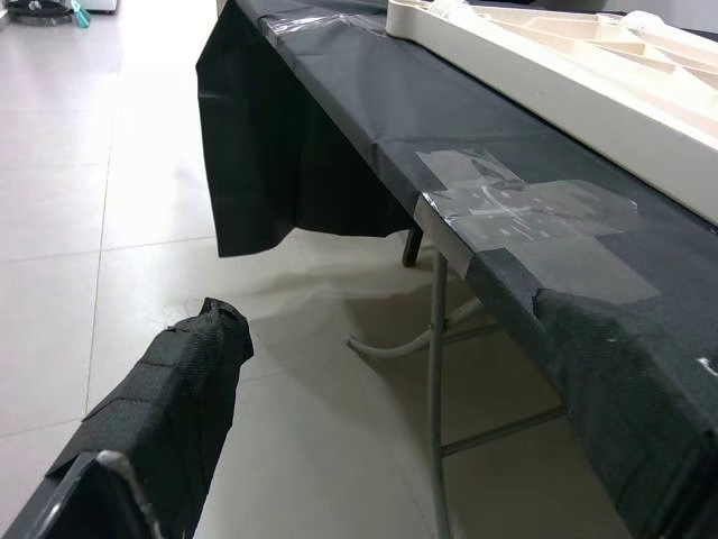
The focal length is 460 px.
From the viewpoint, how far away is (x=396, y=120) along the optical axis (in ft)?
1.12

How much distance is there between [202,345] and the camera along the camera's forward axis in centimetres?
8.2

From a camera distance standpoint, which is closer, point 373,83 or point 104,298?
point 373,83

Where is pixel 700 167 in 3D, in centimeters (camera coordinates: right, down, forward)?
(19.9, -6.1, 26.9)

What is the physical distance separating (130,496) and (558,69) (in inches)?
16.15

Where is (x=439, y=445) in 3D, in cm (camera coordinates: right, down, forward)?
(12.3, 28.6, 74.9)

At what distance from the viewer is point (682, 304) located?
20.3 centimetres

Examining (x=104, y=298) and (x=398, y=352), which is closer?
(x=398, y=352)

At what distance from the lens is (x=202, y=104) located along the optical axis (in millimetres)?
780

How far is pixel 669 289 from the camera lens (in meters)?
0.21

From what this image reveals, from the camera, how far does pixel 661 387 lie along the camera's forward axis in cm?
6.6

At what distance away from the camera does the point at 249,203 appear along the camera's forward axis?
0.89 meters

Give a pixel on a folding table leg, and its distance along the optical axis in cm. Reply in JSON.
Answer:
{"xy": [439, 370], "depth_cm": 70.9}

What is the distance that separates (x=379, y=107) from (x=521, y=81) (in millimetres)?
135

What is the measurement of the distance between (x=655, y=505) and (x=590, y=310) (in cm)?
3.4

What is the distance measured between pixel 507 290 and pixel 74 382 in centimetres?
97.1

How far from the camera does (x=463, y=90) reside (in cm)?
41.7

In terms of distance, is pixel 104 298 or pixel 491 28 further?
pixel 104 298
